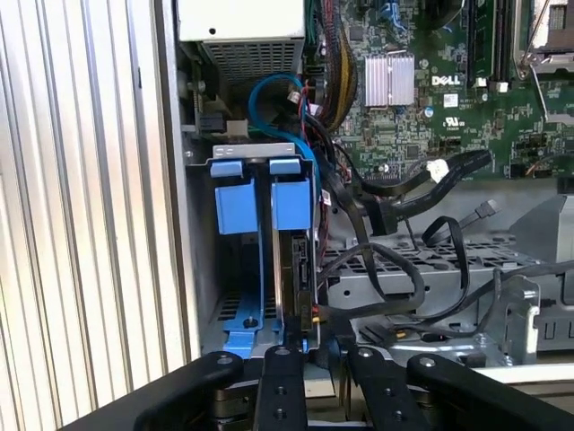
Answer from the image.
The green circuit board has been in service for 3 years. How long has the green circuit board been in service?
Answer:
3 years
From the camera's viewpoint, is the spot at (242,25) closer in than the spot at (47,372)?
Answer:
yes
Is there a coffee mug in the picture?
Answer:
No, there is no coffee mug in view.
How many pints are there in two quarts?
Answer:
There are four pints in two quarts.
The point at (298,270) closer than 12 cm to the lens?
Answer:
no
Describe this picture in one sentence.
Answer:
A black gripper reaches into an open Dell computer case with a green circuit board, blue plastic brackets and loose cables, next to a ridged pale surface.
